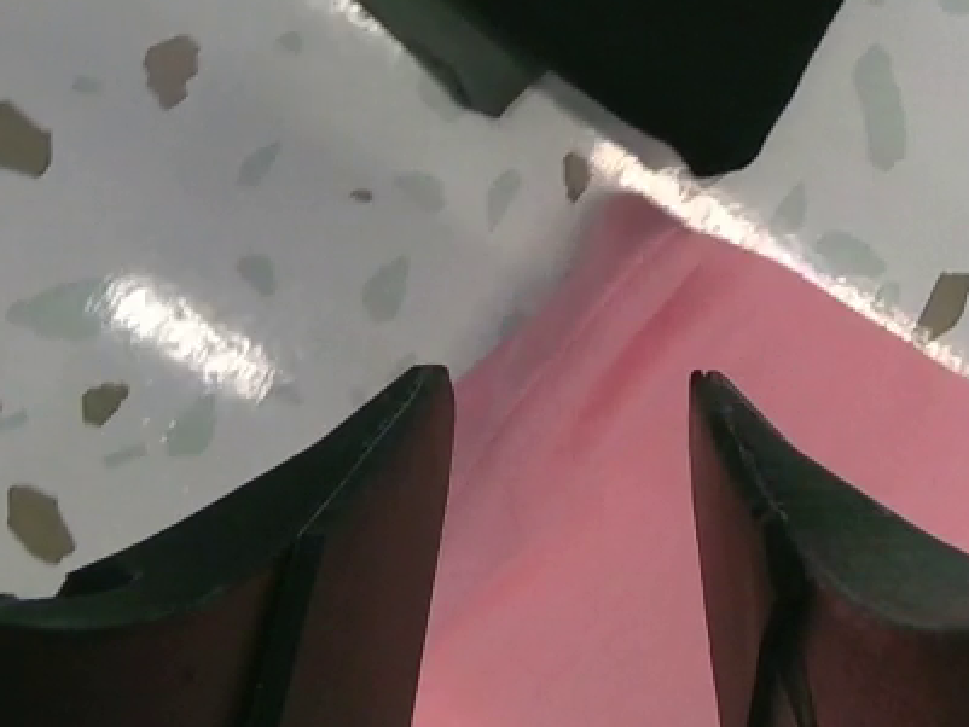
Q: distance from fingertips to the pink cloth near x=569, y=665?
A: That's about 133 mm.
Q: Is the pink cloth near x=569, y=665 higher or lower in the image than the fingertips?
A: The pink cloth near x=569, y=665 is lower in the image.
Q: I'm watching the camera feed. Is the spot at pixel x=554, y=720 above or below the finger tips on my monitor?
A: In the image, the spot at pixel x=554, y=720 is below the finger tips.
